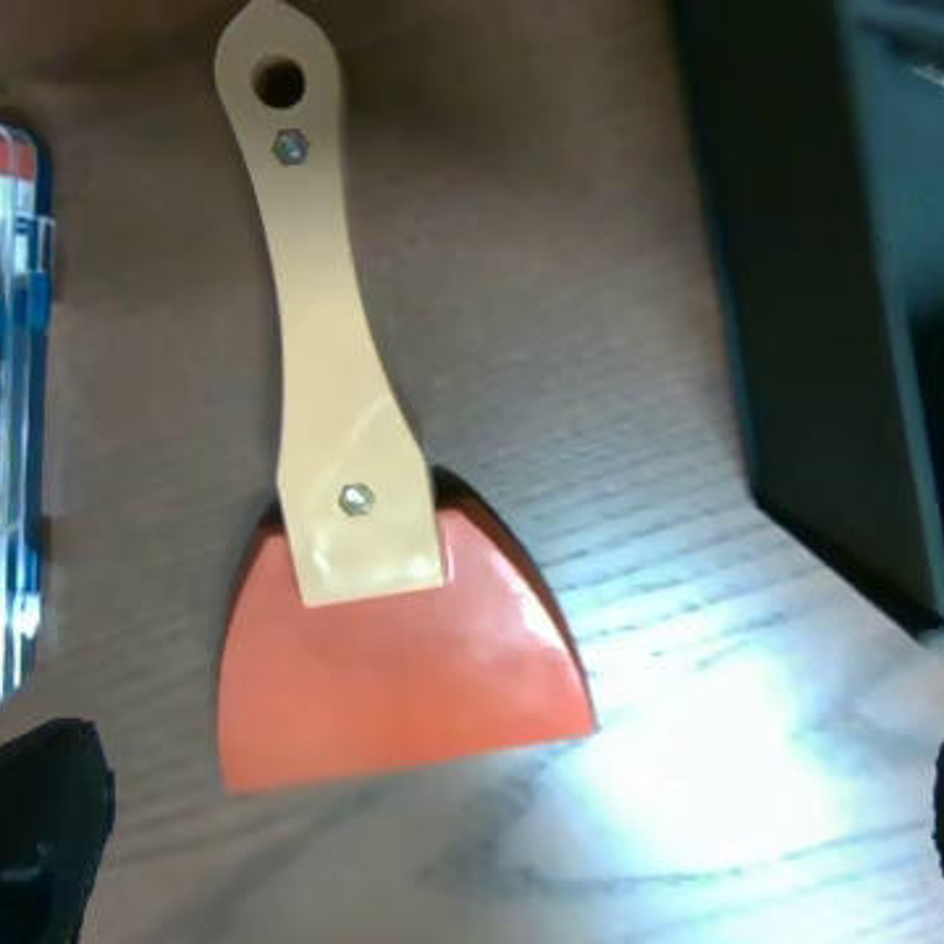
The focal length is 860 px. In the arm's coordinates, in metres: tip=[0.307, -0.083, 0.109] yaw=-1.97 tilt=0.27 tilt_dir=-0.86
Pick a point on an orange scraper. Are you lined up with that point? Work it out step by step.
Orange scraper: at (399, 656)
Going straight down, the gripper lands at: (465, 519)
Error right in the image ≈ -0.017 m
Error up in the image ≈ -0.035 m
Image right, in the arm's axes = (cos(yaw), sin(yaw)) = (cos(-1.97), sin(-1.97)) = (-0.389, -0.921)
Image up, in the arm's axes = (-sin(yaw), cos(yaw)) = (0.921, -0.389)
Move = error right × image right + error up × image up = -0.017 × (-0.389, -0.921) + (-0.035) × (0.921, -0.389) = (-0.026, 0.029) m
Target = tip + move = (0.307, -0.083) + (-0.026, 0.029) = (0.281, -0.054) m
Length of the move = √((-0.026)² + 0.029²) = 0.039 m
Lined up (within 0.02 m)? 0.039 ≥ 0.02, so no
